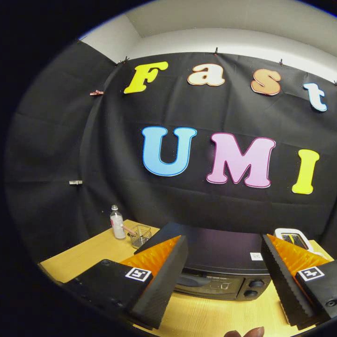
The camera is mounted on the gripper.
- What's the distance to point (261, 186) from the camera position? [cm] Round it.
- The depth is 70 centimeters.
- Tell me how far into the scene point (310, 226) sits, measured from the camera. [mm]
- Somewhere near 579 millimeters.
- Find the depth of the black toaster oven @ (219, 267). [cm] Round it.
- 25 centimeters.
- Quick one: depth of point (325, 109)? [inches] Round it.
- 21 inches or so.
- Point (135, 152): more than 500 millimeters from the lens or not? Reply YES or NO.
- YES.
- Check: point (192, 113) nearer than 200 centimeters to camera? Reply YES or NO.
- YES.
